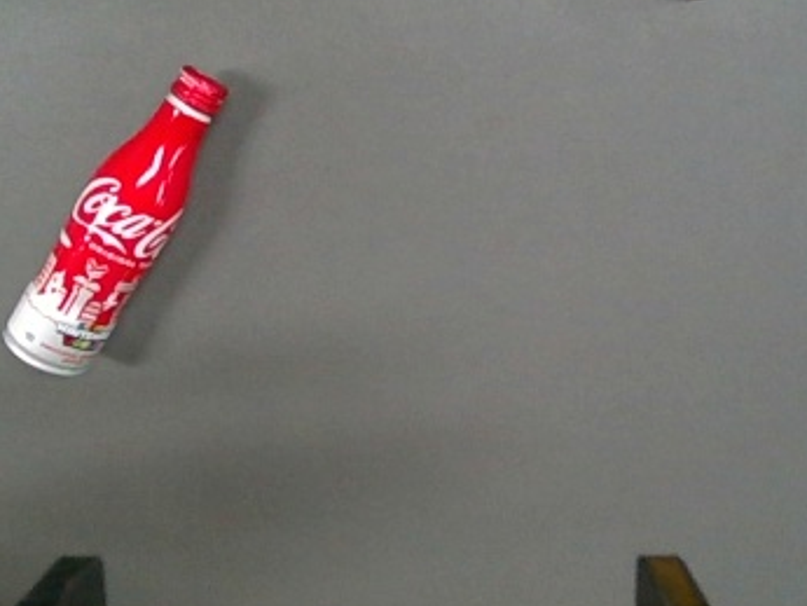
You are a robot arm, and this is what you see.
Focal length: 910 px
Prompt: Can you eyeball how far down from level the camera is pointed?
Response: Roughly 75 degrees

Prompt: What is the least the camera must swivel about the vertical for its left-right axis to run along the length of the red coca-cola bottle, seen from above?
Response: Roughly 57 degrees

